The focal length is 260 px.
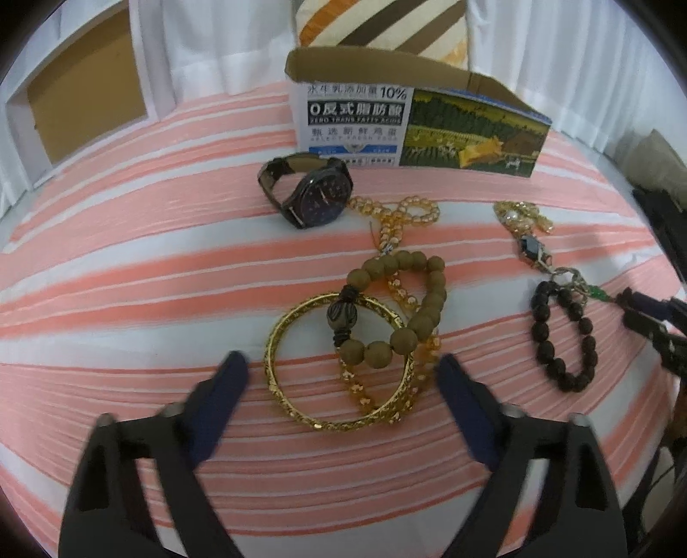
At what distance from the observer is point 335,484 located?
8.5 centimetres

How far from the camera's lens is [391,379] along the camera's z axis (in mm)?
112

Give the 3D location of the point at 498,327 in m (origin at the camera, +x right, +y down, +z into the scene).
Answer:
(0.090, 0.025, 0.131)

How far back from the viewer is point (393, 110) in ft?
0.566

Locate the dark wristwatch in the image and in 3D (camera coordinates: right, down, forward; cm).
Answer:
[315, 195], at (-1.5, -5.2, 15.2)

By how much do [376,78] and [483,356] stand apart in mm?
372

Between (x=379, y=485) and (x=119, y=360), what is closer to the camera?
(x=379, y=485)

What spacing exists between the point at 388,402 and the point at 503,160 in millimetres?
265

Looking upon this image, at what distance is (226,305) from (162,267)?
0.062 metres

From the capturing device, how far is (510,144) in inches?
8.03

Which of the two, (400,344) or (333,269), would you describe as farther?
(333,269)

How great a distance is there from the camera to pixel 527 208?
195 mm

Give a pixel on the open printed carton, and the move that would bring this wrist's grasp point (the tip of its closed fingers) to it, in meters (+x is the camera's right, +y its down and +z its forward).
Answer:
(412, 125), offset (0.060, -0.165, 0.055)

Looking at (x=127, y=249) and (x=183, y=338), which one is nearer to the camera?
(x=183, y=338)

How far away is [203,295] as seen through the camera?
135 mm

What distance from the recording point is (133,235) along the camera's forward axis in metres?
0.163

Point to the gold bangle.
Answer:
(339,363)

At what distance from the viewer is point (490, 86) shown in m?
0.262

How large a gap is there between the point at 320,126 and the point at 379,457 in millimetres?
214

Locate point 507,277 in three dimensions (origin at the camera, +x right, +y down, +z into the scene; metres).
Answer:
(0.112, -0.004, 0.153)
